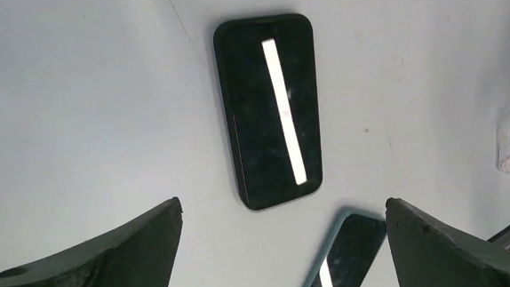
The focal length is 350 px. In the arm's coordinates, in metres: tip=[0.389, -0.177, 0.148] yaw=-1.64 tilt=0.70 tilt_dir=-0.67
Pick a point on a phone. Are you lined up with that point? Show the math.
Phone: pixel (265, 58)
Spot straight below the gripper: (208, 140)
Gap right in the picture ~ 0.044 m
Gap up in the picture ~ 0.059 m
Picture right, in the arm's axes = (cos(yaw), sin(yaw)) = (cos(-1.64), sin(-1.64)) = (-0.069, -0.998)
Picture up, in the arm's axes = (-sin(yaw), cos(yaw)) = (0.998, -0.069)
Move = gap right * picture right + gap up * picture up = 0.044 * (-0.069, -0.998) + 0.059 * (0.998, -0.069) = (0.056, -0.048) m
Goal = tip + move = (0.389, -0.177) + (0.056, -0.048) = (0.445, -0.225) m
Distance to move = sqrt(0.056**2 + (-0.048)**2) = 0.074 m
Lined up (within 0.02 m)? 0.074 >= 0.02, so no
